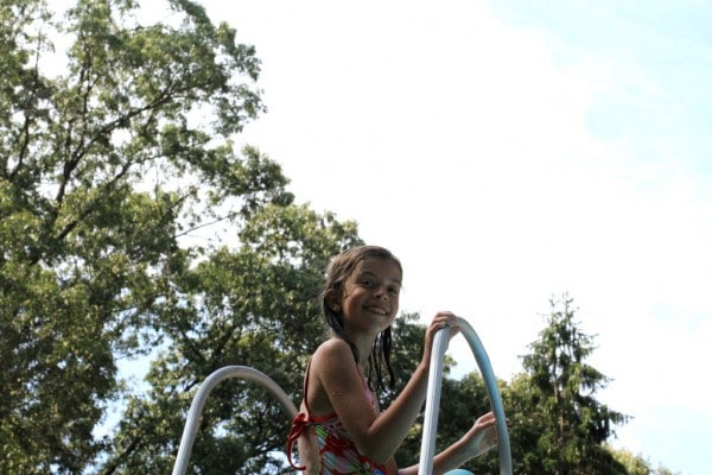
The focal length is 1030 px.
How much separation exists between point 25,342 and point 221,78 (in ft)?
23.2

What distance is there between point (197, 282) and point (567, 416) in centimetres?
946

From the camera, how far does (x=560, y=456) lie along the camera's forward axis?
23125mm

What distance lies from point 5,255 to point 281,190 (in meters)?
6.89

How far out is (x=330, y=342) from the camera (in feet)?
9.49

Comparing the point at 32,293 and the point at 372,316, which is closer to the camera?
the point at 372,316

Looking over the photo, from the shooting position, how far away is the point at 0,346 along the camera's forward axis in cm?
1526

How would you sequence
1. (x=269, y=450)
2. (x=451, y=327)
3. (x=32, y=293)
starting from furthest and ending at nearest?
1. (x=269, y=450)
2. (x=32, y=293)
3. (x=451, y=327)

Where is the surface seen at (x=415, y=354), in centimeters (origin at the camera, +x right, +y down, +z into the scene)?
(122, 237, 2098)

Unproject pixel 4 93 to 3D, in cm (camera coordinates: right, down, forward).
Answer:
(-660, -271, 1939)

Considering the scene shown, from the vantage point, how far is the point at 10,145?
1986 cm

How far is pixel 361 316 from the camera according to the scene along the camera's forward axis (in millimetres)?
3051

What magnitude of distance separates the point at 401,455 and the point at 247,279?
453 centimetres

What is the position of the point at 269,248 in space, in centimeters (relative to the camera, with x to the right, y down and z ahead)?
(-175, 23, 2097)

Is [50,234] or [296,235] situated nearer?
[50,234]

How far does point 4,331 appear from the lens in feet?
49.9

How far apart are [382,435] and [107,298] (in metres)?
16.0

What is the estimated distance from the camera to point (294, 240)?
68.9 feet

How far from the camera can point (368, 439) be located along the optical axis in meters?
2.72

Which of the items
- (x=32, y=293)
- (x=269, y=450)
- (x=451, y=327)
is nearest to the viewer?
(x=451, y=327)

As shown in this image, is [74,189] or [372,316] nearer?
[372,316]

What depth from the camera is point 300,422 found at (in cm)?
303

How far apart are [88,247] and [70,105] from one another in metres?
3.10
